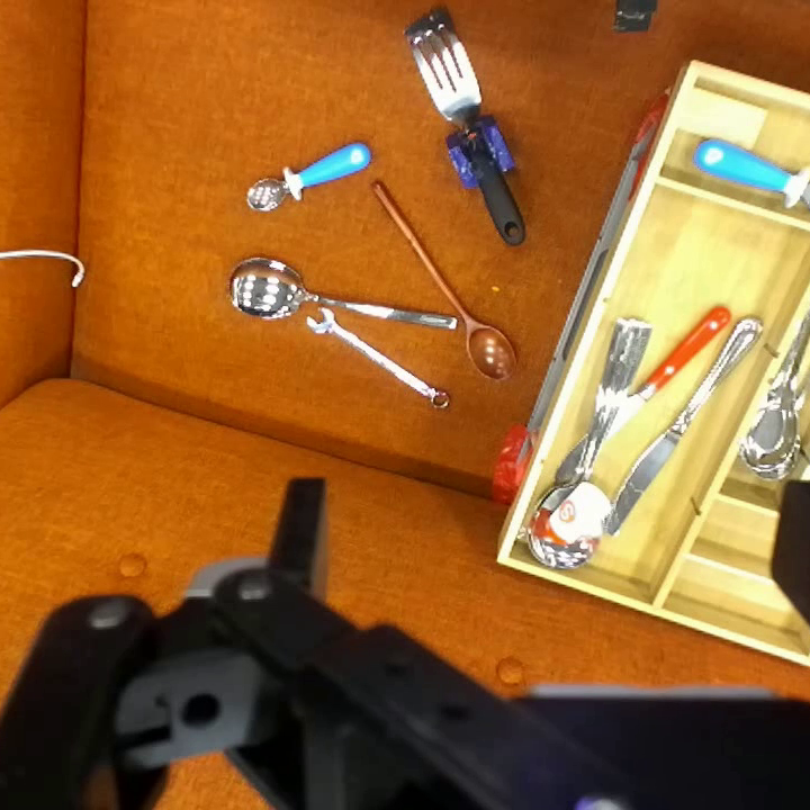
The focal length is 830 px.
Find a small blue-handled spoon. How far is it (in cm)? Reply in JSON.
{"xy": [345, 161], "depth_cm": 77.8}
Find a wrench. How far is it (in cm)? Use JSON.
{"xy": [326, 327], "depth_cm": 86.2}
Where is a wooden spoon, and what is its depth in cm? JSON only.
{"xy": [486, 344], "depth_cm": 83.9}
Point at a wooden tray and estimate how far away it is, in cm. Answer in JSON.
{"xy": [711, 243], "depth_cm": 67.4}
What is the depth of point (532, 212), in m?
0.80
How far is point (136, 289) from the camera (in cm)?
88.0
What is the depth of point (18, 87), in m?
0.75
